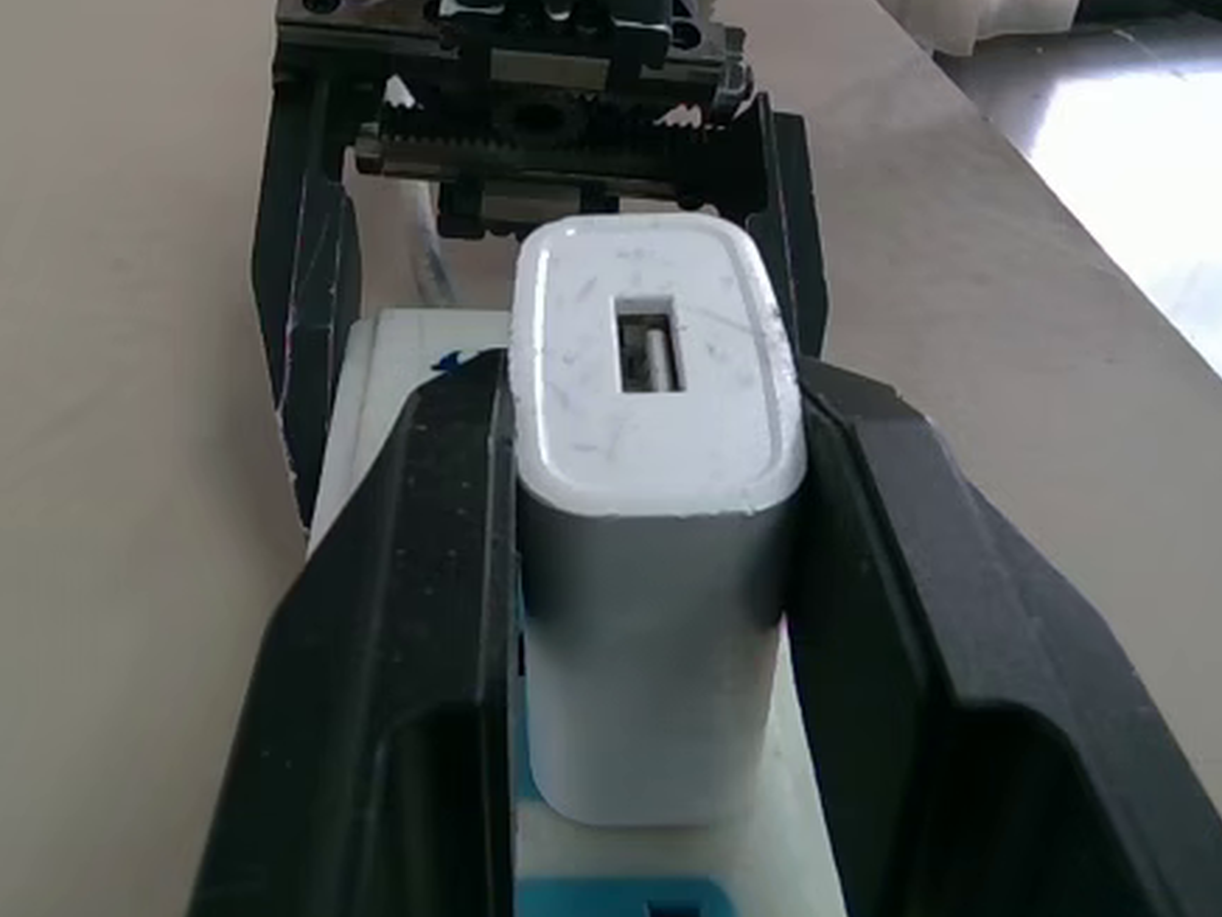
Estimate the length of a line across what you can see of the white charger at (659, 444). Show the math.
Real size ~ 5.6 cm
Opposite edges: (648, 217), (678, 824)
Apparent size = sqrt((678 - 648)**2 + (824 - 217)**2) = 608 px
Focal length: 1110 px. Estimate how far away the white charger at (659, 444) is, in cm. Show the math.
Depth = focal length * real size / apparent size = 1110 * 5.6 / 608 = 10.2 cm
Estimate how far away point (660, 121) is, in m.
0.18
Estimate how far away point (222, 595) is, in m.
0.17
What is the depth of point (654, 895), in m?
0.10
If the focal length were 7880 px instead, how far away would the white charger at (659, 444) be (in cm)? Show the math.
Depth = focal length * real size / apparent size = 7880 * 5.6 / 608 = 72.6 cm
